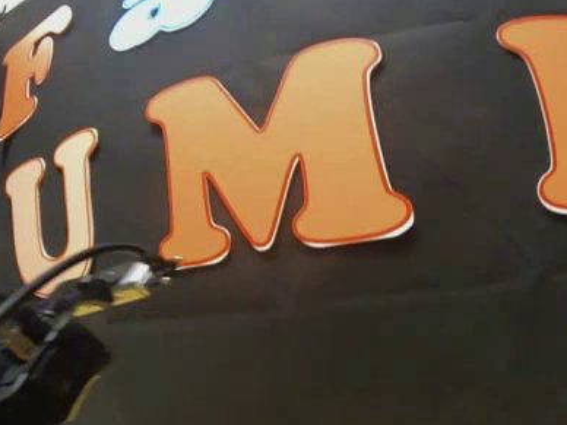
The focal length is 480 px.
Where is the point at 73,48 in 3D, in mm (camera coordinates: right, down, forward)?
(-449, -415, 880)

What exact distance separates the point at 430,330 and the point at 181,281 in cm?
35.9

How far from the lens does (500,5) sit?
52.8cm

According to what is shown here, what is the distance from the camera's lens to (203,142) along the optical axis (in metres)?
0.676

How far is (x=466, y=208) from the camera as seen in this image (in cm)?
51.7

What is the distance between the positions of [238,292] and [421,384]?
0.279m

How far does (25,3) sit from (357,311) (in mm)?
1267

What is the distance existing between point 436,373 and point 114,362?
51.1 cm

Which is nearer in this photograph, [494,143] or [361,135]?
[494,143]

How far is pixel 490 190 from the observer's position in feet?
1.666

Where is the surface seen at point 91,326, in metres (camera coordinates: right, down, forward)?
(-0.335, 0.208, 0.738)

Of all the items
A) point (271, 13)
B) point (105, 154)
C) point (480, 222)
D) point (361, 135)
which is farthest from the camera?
point (105, 154)

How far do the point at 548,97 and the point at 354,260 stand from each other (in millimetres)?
336

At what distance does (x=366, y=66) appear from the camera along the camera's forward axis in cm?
59.1

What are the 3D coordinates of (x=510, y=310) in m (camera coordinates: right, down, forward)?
(0.262, 0.121, 0.486)

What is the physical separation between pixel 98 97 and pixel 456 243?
2.229 feet

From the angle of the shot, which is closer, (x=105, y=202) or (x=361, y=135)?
(x=361, y=135)

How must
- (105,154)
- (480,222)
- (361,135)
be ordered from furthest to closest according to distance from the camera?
(105,154) → (361,135) → (480,222)

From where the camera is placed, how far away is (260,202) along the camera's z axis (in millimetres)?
626

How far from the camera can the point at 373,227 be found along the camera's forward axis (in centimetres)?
56.0

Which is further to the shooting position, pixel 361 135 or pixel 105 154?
pixel 105 154

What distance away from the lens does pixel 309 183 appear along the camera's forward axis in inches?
23.62

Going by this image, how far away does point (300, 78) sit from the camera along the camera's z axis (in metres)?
0.627
